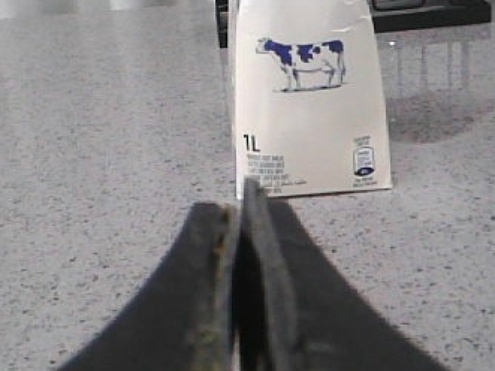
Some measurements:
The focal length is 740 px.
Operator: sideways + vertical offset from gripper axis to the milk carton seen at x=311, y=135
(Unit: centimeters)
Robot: Go 3.8 cm right and 6.9 cm down.
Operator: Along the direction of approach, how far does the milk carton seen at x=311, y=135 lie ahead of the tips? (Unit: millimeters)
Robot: Still 211 mm.
